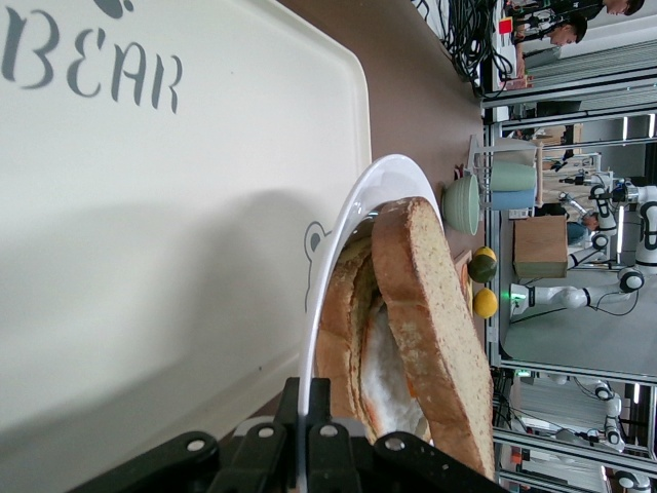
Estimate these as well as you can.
Which is nearer in depth, the spot at x=486, y=308 or the spot at x=413, y=71?
Answer: Closer: the spot at x=413, y=71
At what distance from the camera does the spot at x=407, y=177 appear? Roughly is fine.
Answer: Estimated at 0.23 m.
Where along the depth axis is the spot at x=246, y=465, counting from the camera? Roughly is fine.
Answer: Depth: 0.10 m.
What is the depth value of the spot at x=123, y=98? Roughly is fine.
Answer: Around 0.18 m.
Tell me if the spot at x=270, y=196 is farther away than the spot at x=228, y=470.
Answer: yes
